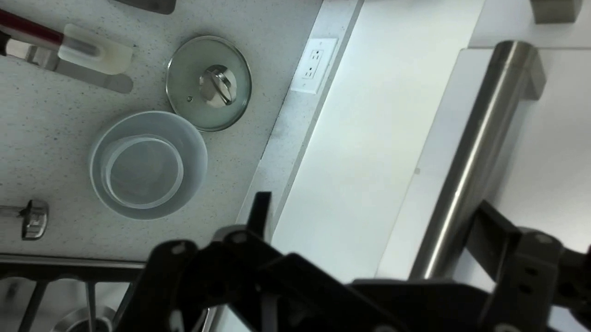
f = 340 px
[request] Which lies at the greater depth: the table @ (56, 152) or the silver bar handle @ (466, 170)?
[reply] The table.
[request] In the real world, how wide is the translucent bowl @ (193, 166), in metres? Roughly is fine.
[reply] Roughly 0.18 metres.
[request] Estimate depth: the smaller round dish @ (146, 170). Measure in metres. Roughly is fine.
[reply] Roughly 0.55 metres.
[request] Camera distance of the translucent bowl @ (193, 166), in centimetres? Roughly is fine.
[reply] Roughly 59 centimetres.
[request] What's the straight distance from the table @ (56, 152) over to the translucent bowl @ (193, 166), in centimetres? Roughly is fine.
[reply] Roughly 20 centimetres.
